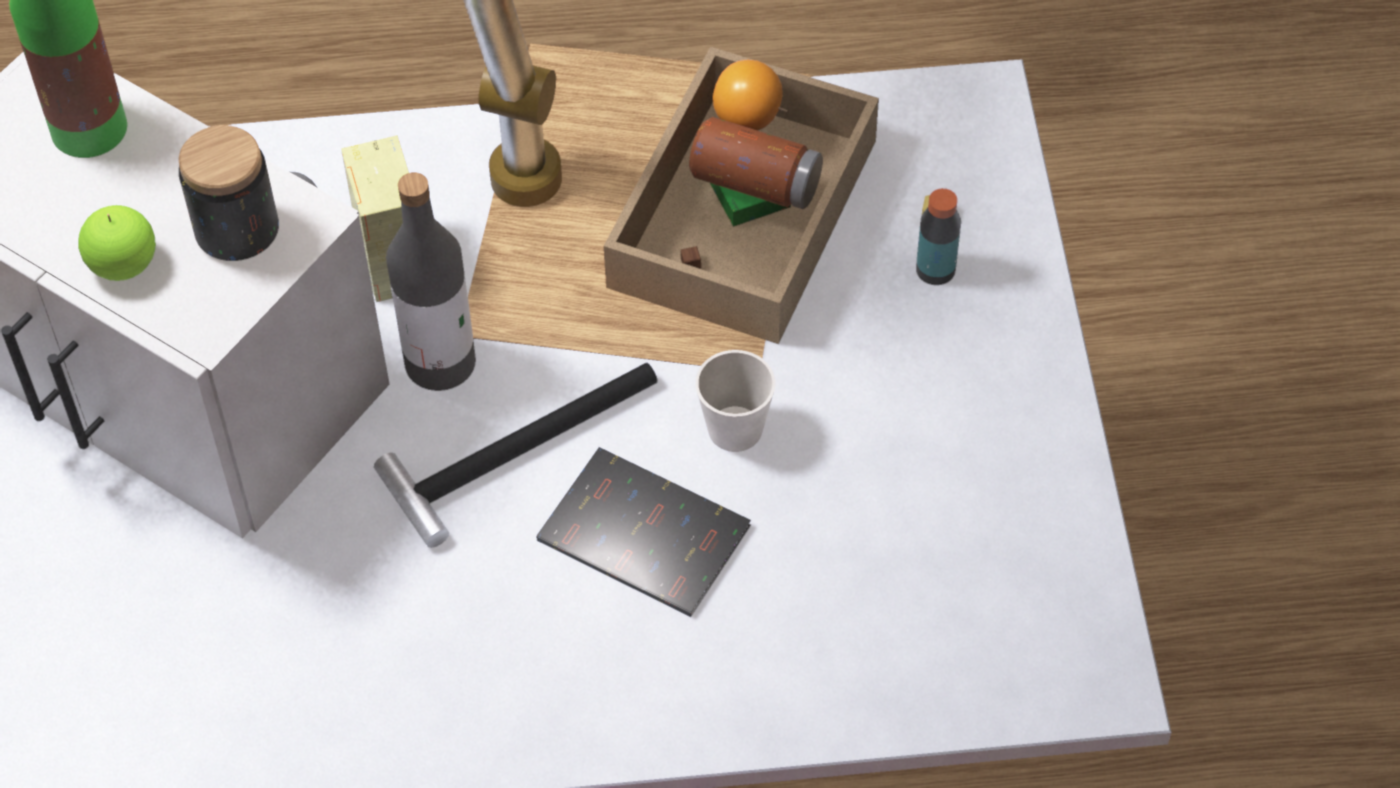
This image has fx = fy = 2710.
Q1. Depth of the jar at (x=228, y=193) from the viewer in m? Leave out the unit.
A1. 2.51

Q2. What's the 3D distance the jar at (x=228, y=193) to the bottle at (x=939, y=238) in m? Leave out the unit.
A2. 0.77

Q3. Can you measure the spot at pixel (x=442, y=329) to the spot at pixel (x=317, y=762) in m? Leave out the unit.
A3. 0.46

